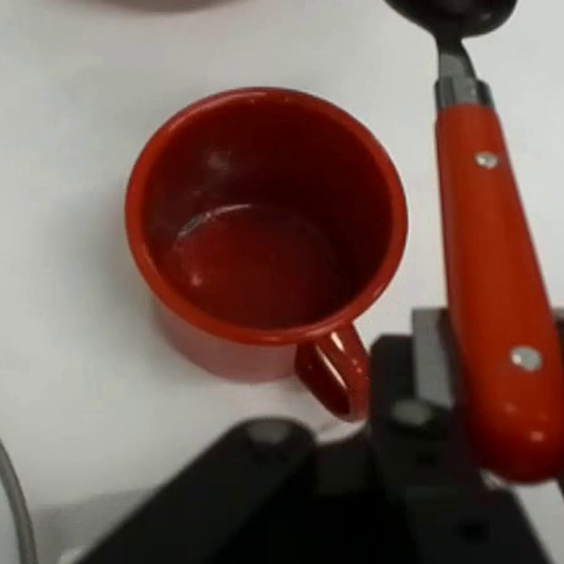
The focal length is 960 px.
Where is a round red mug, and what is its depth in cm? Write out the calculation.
Position in the image: (263, 187)
Edge pixels: (229, 377), (293, 92)
Apparent span = √((293 - 229)² + (377 - 92)²) = 292 px
Actual span ≈ 11.0 cm
Depth = focal length × actual span / apparent span = 960 × 11.0 / 292 = 36.2 cm
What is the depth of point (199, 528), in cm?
10.2
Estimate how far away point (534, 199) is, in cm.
41.8
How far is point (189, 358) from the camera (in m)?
0.373
